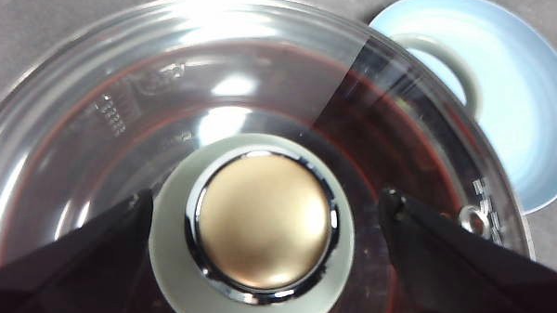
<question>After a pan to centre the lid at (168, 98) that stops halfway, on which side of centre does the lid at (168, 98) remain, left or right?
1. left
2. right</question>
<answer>1</answer>
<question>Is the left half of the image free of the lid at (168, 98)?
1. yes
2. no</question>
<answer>2</answer>
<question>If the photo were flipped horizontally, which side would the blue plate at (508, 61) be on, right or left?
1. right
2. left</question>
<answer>2</answer>
